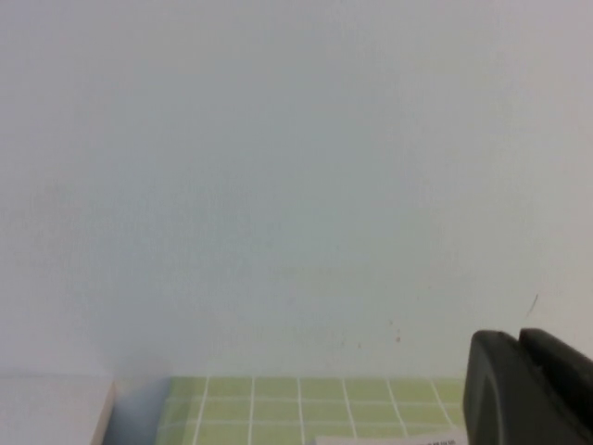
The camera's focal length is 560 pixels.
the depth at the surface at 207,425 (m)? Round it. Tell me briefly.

From the lens, the surface at 207,425 is about 0.57 metres away.

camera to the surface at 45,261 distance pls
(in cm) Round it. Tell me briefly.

The surface at 45,261 is at a depth of 60 centimetres.

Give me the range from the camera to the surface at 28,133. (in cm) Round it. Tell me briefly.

Along the camera's viewing axis, the surface at 28,133 is 56 centimetres out.

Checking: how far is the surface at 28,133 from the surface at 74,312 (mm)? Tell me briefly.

Going straight from the surface at 28,133 to the surface at 74,312 covers 197 millimetres.

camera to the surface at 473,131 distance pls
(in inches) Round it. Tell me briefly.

The estimated depth of the surface at 473,131 from the camera is 23 inches.

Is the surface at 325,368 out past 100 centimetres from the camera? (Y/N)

N.

